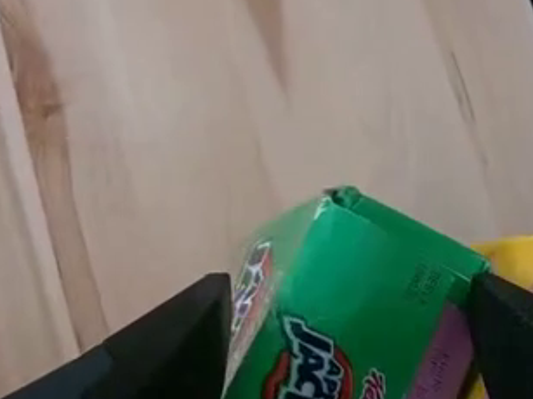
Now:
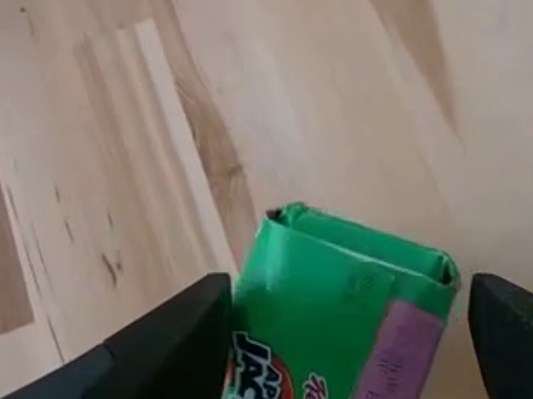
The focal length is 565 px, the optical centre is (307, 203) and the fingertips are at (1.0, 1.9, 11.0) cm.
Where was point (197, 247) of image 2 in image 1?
[2, 186]
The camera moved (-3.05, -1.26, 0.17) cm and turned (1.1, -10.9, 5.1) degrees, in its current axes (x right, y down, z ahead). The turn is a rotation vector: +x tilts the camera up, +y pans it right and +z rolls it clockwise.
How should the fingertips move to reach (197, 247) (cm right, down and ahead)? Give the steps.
Match in image 1: (2, 186)
Lens distortion: small
With the camera's turn undone = (2, 186) rotated by (-1.1, 10.9, -5.1) degrees = (129, 218)
Shift in x = 129 - 197 = -68 px
Pixels from centre = 129 - 307 = -178 px
Depth = (focal length * move right - pixels from centre * move ahead) / shift = (565 * (-3.05) - (-178) * 0.17) / (-68) = (-1723.25 - (-30.26)) / (-68) = -1692.99 / (-68) = 24.9 cm
Right of the camera = (x - centre x) * depth / focal length = (197 - 307) * 24.9 / 565 = -4.8 cm
Down from the camera = (y - centre y) * depth / focal length = (247 - 203) * 24.9 / 565 = 1.9 cm
Offset = (right, down, depth) - fingertips = (-4.8, 1.9, 24.9) - (1.0, 1.9, 11.0) = (-5.8, 0.0, 13.9) cm
Between the fingers? no
